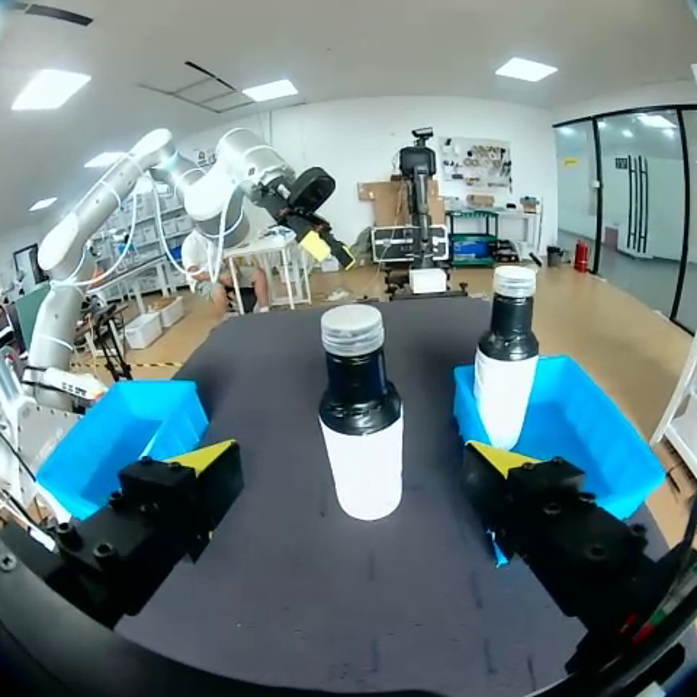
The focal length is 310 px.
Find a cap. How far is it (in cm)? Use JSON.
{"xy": [350, 327], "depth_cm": 18.3}
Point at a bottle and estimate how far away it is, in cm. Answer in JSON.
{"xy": [508, 349], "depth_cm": 25.7}
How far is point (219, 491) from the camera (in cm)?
8.1
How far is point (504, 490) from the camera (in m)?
0.074
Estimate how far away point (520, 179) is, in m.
3.700
